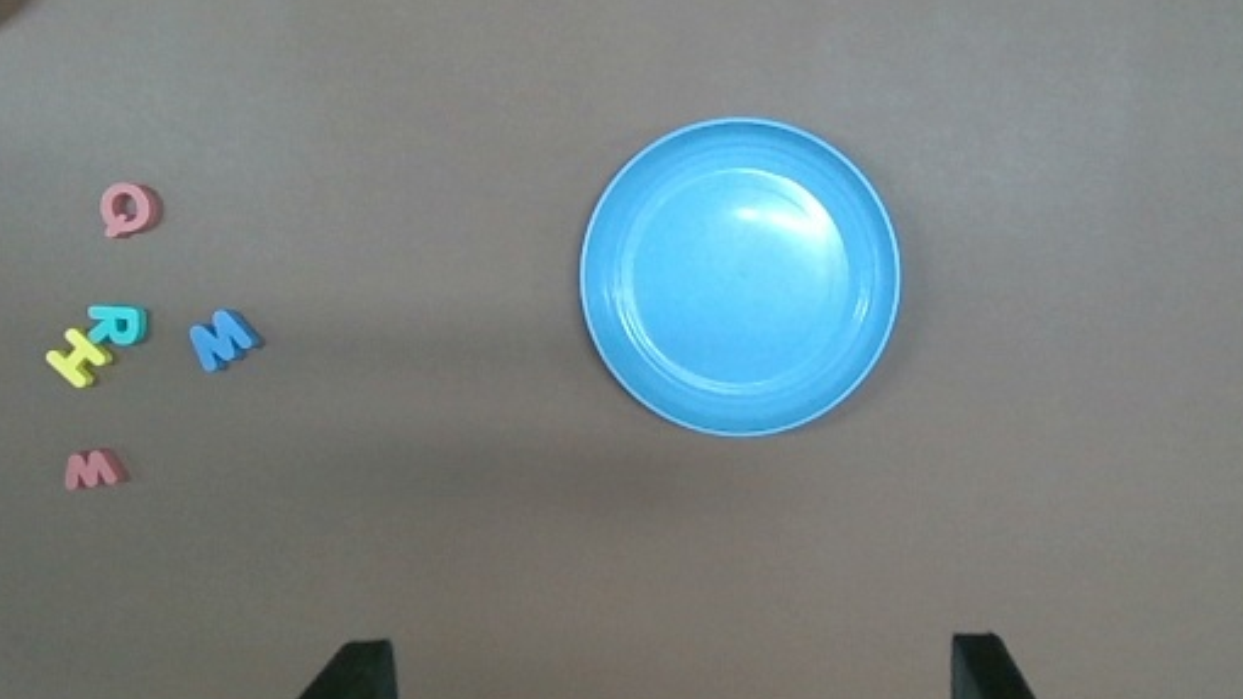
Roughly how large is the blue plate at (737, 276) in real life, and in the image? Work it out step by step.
Physical size: about 19.9 cm
Opposite edges: (578, 277), (900, 277)
Size in pixels = 900 - 578 = 322 px
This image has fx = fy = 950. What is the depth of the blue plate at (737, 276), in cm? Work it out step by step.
Distance from the camera = focal length * physical size / size in pixels = 950 * 19.9 / 322 = 58.7 cm
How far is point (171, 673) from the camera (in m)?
0.647
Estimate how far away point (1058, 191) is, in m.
0.594
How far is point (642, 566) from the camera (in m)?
0.626
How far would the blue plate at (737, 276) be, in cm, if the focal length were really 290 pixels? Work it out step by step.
Distance from the camera = focal length * physical size / size in pixels = 290 * 19.9 / 322 = 17.9 cm
